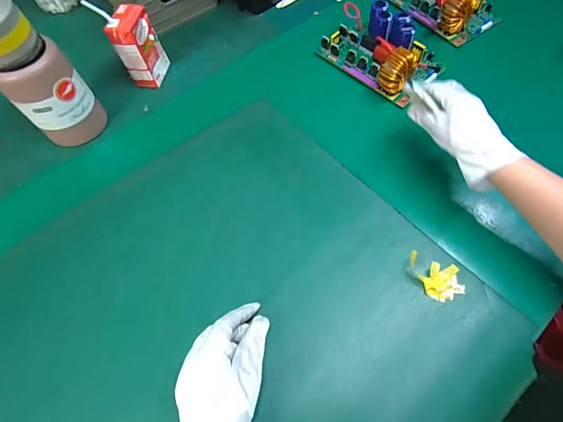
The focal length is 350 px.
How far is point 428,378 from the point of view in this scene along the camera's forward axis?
0.366 metres

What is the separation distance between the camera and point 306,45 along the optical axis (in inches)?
24.27

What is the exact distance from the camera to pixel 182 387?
0.355 meters

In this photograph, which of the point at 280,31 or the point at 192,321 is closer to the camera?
the point at 192,321

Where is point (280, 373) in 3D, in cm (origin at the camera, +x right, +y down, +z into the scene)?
(0.2, 17.5, 38.7)

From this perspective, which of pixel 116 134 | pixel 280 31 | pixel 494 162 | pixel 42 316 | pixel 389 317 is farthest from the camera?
pixel 280 31

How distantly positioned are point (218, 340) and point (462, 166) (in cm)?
32.2

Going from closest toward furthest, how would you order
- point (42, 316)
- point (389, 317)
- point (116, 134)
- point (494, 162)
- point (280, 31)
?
1. point (494, 162)
2. point (389, 317)
3. point (42, 316)
4. point (116, 134)
5. point (280, 31)

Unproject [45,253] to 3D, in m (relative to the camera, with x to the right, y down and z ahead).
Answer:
(-0.294, 0.053, 0.480)

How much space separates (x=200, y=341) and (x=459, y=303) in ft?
0.946

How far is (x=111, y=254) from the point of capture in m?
0.474

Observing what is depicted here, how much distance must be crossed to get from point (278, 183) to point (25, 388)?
0.359 meters

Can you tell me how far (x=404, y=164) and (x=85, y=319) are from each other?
0.462m

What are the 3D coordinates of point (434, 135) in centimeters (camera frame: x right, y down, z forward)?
(18.7, -9.2, 40.5)

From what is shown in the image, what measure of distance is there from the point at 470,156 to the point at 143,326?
420 millimetres

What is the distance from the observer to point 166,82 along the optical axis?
0.614 meters

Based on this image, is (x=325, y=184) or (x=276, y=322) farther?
(x=325, y=184)

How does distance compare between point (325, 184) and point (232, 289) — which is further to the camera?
point (325, 184)

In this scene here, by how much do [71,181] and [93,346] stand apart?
0.779 ft

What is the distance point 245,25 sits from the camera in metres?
0.671

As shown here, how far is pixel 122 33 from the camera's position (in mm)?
526

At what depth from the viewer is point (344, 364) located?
0.384 metres

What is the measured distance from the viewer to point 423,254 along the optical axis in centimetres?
42.8
